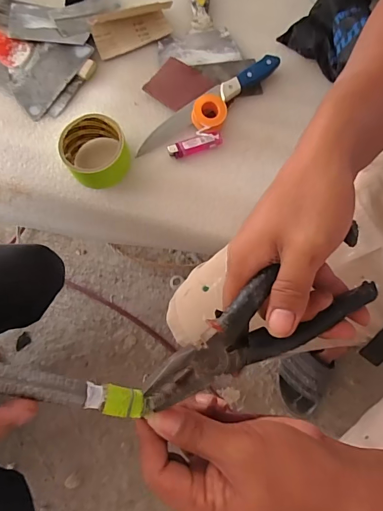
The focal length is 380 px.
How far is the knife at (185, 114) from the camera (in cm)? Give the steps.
Edge pixels: (138, 149), (278, 57)
Physical size parallel to the image plane: about 24.8 cm
Size in the image = sqrt((278 - 138)^2 + (149 - 57)^2) = 168 px
Distance = focal length * physical size / size in the image = 380 * 24.8 / 168 = 56.1 cm
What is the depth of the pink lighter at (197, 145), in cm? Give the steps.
Edge pixels: (167, 152), (221, 135)
Physical size parallel to the image plane: about 8.0 cm
Size in the image = sqrt((221 - 167)^2 + (152 - 135)^2) = 57 px
Distance = focal length * physical size / size in the image = 380 * 8.0 / 57 = 53.3 cm
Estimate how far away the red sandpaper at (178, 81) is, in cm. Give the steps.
Edge pixels: (194, 68), (161, 103)
Physical size parallel to the image plane: about 7.3 cm
Size in the image = sqrt((194 - 161)^2 + (103 - 68)^2) = 48 px
Distance = focal length * physical size / size in the image = 380 * 7.3 / 48 = 57.8 cm
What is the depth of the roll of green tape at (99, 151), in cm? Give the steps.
Edge pixels: (94, 113), (94, 189)
Physical size parallel to the image plane: about 10.4 cm
Size in the image = 189 - 113 = 76 px
Distance = focal length * physical size / size in the image = 380 * 10.4 / 76 = 52.0 cm
